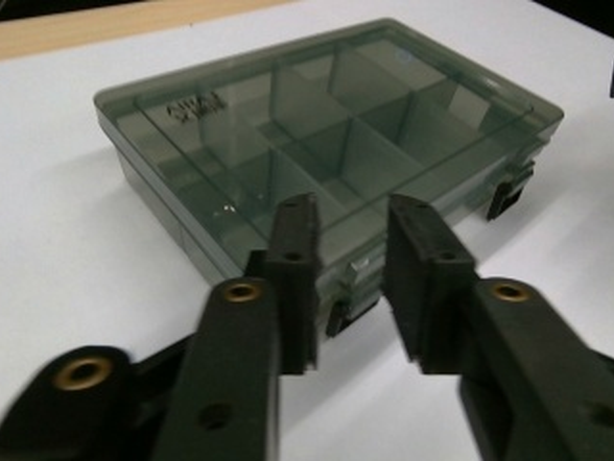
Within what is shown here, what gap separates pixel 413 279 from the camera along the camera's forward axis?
8.0cm

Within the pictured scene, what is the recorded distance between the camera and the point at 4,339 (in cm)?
15.8

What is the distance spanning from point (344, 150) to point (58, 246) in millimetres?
141

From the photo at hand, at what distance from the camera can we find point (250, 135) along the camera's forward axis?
0.625 ft

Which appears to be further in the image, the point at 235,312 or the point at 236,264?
the point at 236,264

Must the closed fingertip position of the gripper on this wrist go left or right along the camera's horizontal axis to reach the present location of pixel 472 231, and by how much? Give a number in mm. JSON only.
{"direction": "right", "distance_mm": 76}

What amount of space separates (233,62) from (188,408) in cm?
20.5

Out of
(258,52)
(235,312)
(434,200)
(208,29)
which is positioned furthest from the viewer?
(208,29)

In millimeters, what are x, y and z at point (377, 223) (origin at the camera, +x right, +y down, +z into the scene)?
(25, -2, 149)

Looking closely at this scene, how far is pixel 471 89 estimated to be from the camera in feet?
0.83

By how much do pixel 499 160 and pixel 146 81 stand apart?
0.17 metres

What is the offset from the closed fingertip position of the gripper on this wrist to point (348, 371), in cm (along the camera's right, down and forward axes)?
(0.2, 5.4, 5.3)

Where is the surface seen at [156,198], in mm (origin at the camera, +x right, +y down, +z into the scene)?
(-65, -14, 184)

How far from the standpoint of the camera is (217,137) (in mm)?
201

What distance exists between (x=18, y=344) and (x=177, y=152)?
0.09 m

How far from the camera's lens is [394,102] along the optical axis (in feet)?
0.73

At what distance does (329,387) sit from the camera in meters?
0.16

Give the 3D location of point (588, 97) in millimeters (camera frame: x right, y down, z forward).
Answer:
(239, -113, 342)

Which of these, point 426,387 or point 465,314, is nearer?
point 465,314

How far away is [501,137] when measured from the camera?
0.20m

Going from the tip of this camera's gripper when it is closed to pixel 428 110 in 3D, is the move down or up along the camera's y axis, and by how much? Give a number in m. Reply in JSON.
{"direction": "up", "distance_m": 0.068}

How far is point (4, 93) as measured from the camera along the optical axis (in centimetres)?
25.2

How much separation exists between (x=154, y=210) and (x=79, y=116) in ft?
0.32

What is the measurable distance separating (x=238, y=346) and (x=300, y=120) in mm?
194

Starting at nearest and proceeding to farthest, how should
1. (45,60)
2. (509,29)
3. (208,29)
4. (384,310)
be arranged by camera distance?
(384,310) → (45,60) → (208,29) → (509,29)

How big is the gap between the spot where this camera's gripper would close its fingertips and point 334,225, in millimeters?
36

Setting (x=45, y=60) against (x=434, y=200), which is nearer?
(x=434, y=200)
